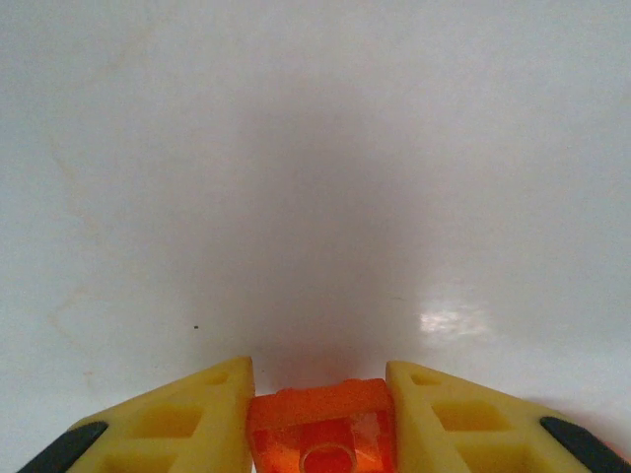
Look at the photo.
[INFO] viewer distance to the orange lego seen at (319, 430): 8.1 cm.
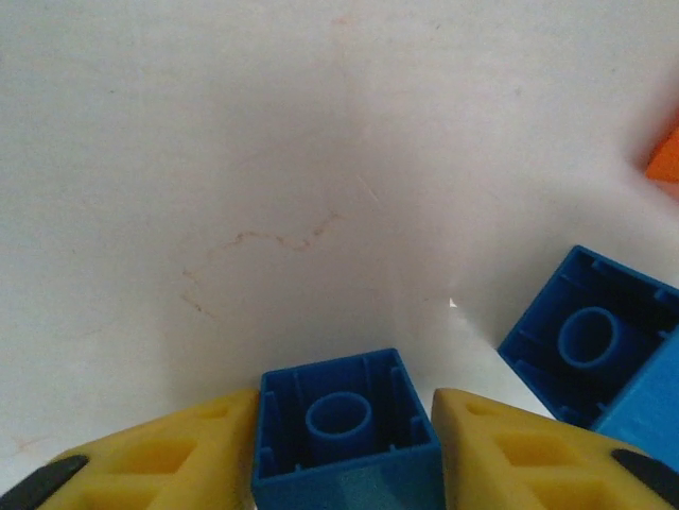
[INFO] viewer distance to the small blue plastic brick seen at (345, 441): 7.7 cm.
